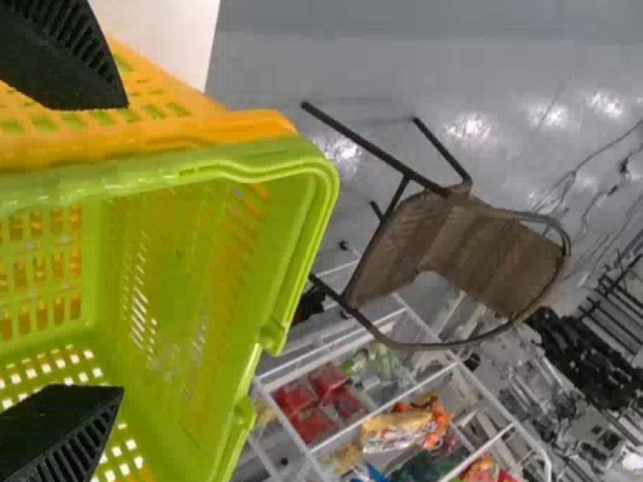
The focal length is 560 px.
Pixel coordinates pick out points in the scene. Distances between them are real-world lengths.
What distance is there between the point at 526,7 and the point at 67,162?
2.136 metres

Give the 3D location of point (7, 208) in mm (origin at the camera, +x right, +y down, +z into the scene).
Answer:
(-95, -10, 170)

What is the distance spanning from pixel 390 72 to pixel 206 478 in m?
1.528

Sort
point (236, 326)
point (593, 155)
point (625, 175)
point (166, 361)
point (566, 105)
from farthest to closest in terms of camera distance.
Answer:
point (625, 175)
point (593, 155)
point (566, 105)
point (166, 361)
point (236, 326)

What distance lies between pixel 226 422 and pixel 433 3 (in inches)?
62.63

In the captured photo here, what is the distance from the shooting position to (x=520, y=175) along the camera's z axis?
2948 millimetres

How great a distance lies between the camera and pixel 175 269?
1.249 feet

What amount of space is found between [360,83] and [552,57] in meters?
1.106

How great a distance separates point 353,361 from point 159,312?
1.667 m

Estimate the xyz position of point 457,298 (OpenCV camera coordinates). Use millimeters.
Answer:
(846, 356, 3481)

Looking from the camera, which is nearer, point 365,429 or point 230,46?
point 230,46

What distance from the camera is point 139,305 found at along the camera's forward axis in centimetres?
44.4

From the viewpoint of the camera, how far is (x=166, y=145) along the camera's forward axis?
0.222 metres

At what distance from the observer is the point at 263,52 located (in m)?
1.406

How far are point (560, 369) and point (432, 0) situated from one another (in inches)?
122.60

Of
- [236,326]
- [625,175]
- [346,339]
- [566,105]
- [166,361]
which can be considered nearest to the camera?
[236,326]

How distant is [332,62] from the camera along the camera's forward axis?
158.0 centimetres

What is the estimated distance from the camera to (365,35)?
5.214 feet

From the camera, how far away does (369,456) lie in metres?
1.785

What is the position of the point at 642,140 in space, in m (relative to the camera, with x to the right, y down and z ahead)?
(2.317, -0.723, 4.031)

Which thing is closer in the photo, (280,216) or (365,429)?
(280,216)

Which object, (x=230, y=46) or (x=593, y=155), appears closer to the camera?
(x=230, y=46)

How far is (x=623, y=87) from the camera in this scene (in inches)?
121.41
